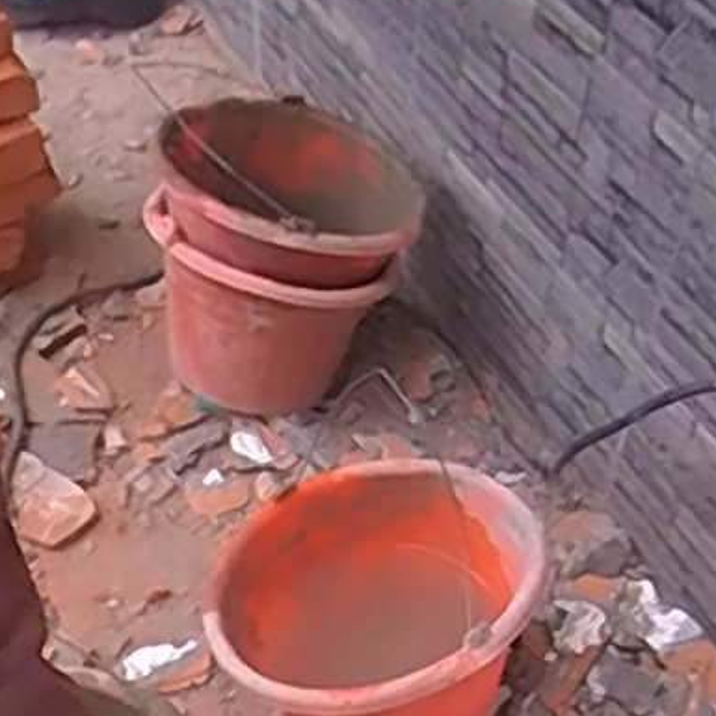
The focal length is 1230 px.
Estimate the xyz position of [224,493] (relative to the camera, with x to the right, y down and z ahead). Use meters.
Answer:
(-0.126, 0.128, 1.150)

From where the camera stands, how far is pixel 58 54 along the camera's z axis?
171.9 cm

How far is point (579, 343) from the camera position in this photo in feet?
3.601

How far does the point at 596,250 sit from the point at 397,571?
31.5 centimetres

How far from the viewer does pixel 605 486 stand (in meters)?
1.119

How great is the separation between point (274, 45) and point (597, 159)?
70.0 centimetres

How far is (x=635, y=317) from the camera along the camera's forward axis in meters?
1.004

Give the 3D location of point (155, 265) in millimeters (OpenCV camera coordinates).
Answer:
(-237, -106, 1459)

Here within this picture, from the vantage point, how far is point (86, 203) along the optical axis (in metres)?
1.514

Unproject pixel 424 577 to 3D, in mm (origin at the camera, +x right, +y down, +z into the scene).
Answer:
(52, 170, 941)

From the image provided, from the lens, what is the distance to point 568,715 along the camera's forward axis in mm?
974

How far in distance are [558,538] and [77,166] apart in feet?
2.644

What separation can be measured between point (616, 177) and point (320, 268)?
0.270 meters

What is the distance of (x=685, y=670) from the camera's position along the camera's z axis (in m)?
0.986

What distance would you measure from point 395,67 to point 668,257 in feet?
1.485

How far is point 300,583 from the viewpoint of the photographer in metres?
0.940

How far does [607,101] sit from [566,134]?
70mm

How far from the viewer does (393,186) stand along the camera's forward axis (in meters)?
1.152
